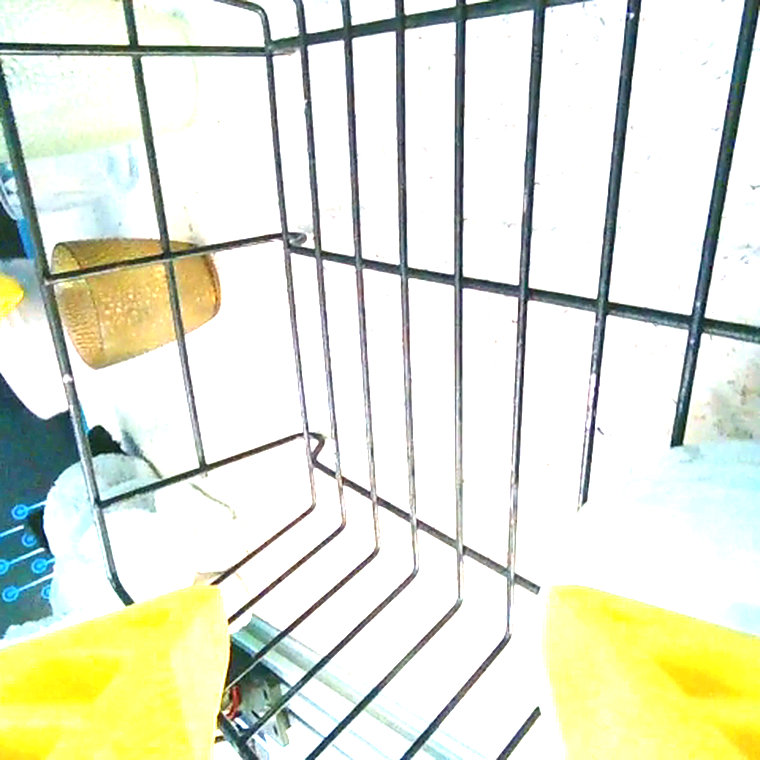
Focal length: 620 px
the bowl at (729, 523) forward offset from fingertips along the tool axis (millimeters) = 35
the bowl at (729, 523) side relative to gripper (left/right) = right
